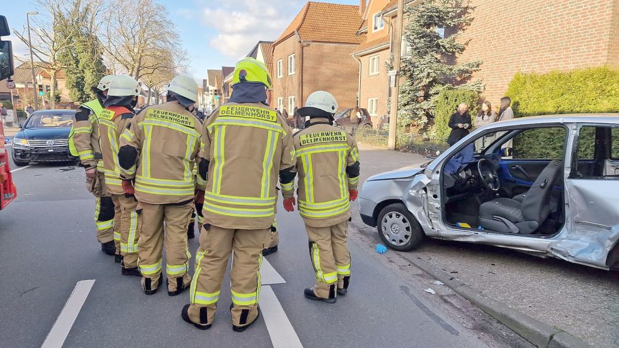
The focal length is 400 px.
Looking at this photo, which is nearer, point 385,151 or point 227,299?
point 227,299

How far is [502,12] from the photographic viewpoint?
13172 mm

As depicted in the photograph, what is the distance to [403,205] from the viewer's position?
192 inches

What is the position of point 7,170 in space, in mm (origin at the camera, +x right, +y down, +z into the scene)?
(-4091, -51, 5477)

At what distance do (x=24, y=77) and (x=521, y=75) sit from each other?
70635mm

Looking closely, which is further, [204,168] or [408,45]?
[408,45]

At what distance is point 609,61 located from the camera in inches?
388

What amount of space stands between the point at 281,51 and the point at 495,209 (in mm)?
31625

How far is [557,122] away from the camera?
13.0ft

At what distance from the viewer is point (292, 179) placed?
3.33 metres

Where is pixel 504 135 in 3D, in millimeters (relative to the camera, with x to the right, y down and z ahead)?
(2481, -490, 5148)

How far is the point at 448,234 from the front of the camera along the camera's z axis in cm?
452

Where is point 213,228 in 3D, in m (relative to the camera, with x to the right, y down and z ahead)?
(-0.71, 0.40, 2.98)

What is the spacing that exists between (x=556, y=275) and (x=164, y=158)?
13.0 ft

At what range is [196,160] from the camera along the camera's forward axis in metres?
3.77

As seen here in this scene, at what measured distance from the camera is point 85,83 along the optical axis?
152ft

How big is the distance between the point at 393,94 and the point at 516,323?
11.7 meters

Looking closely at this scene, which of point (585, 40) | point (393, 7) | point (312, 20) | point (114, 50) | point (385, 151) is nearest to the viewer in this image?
point (585, 40)

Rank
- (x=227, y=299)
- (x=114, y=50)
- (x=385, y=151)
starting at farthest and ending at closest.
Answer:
(x=114, y=50)
(x=385, y=151)
(x=227, y=299)

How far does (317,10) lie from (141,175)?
31.1 m

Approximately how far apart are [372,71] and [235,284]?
22.2 m

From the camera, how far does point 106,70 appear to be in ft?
156

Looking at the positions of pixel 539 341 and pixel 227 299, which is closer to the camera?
pixel 539 341
